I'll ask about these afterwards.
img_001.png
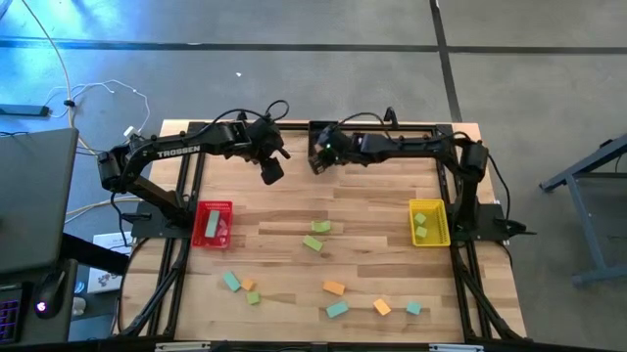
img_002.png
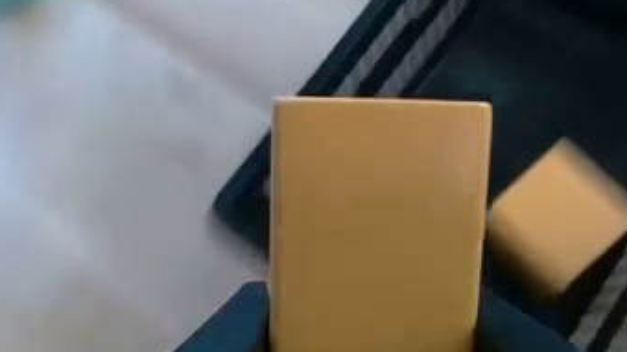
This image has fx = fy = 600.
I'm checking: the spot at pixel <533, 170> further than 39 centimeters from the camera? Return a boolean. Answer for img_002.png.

False

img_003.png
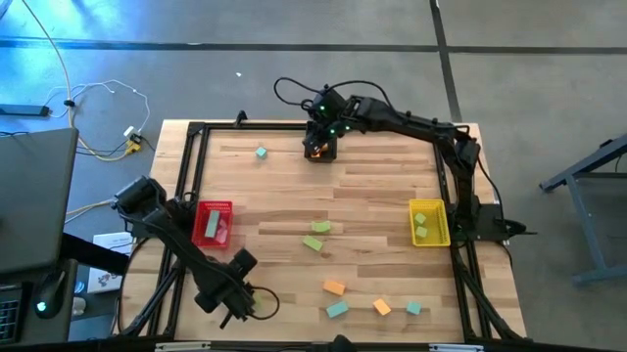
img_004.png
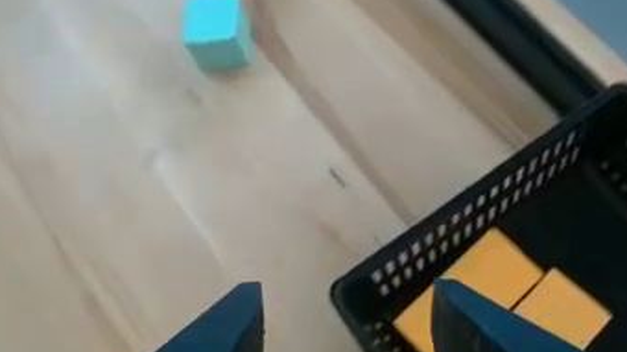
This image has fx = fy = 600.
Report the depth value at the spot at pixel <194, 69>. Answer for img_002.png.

Approximately 24.3 centimeters.

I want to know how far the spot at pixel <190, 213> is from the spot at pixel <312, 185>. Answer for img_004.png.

Approximately 6.8 centimeters.

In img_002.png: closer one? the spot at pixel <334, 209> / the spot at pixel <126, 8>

The spot at pixel <334, 209>.

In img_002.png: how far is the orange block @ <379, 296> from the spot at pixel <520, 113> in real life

Approximately 15.8 centimeters.

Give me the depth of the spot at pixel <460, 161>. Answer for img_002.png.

Approximately 8.1 centimeters.

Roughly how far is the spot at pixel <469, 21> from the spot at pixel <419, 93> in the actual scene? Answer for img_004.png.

Approximately 5.0 centimeters.

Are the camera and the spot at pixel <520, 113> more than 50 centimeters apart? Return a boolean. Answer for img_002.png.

False

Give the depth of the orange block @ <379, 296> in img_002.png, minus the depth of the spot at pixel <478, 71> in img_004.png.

-24.4 centimeters.

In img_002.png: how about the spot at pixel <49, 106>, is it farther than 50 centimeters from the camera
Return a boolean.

False

